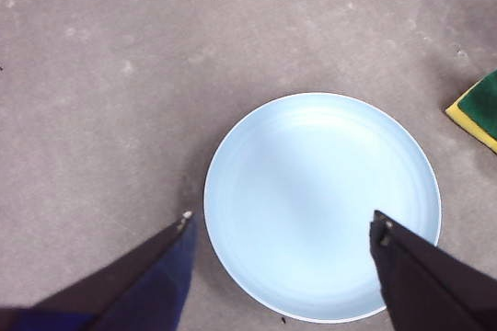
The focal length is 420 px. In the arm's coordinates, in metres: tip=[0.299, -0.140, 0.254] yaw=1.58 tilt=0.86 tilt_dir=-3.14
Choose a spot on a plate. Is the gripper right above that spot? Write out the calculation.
Plate: at (300, 175)
Going straight down, the gripper lands at: (284, 324)
Offset right in the image ≈ 0.015 m
Offset up in the image ≈ 0.125 m
Image right, in the arm's axes = (cos(yaw), sin(yaw)) = (cos(1.58), sin(1.58)) = (-0.009, 1.000)
Image up, in the arm's axes = (-sin(yaw), cos(yaw)) = (-1.000, -0.009)
Move = offset right × image right + offset up × image up = 0.015 × (-0.009, 1.000) + 0.125 × (-1.000, -0.009) = (-0.125, 0.014) m
New position = tip + move = (0.299, -0.140) + (-0.125, 0.014) = (0.174, -0.126) m
Distance to move = √((-0.125)² + 0.014²) = 0.126 m
Lined up (within 0.02 m)? 0.126 ≥ 0.02, so no
